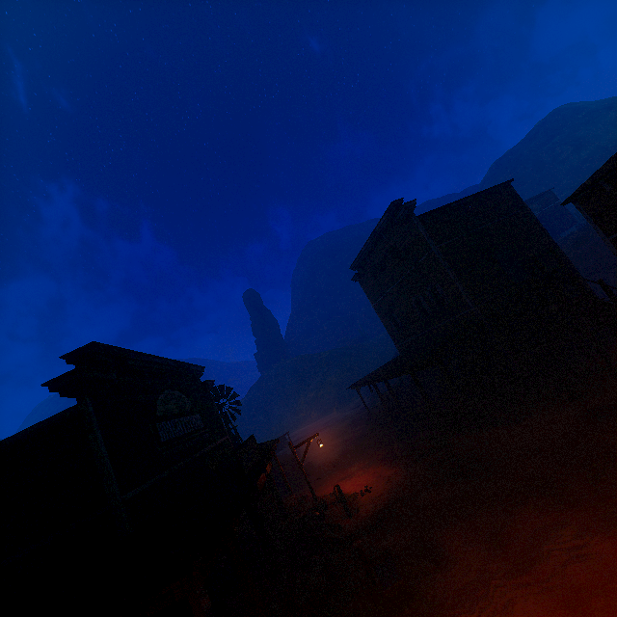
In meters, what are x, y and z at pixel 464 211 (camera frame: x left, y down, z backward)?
(-9.65, -6.01, -19.12)

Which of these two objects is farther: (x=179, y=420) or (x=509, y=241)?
(x=509, y=241)

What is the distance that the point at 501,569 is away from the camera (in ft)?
22.1

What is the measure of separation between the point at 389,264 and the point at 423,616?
18.9 meters

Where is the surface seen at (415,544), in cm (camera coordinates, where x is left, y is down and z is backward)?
(-311, 687, -899)

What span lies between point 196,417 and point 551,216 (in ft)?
181

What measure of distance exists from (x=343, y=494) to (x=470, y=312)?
11.7 metres

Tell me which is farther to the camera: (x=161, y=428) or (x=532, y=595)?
(x=161, y=428)

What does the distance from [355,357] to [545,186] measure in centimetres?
5734

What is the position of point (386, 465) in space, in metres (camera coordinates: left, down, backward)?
(-4.05, 8.18, -16.11)

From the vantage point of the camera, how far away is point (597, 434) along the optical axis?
9602mm

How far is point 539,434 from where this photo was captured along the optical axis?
11.3 metres

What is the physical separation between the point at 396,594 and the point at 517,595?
250cm

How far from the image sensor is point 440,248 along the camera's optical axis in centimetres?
1788

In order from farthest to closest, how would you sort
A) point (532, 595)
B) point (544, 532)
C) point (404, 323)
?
point (404, 323)
point (544, 532)
point (532, 595)

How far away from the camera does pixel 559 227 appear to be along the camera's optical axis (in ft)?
148

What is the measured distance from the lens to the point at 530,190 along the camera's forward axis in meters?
71.6

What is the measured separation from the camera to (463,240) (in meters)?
18.4

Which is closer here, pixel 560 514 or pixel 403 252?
pixel 560 514

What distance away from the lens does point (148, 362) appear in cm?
1097

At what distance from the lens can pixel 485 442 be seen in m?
12.9

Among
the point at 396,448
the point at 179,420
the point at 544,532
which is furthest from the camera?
the point at 396,448

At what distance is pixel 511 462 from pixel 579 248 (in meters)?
32.0
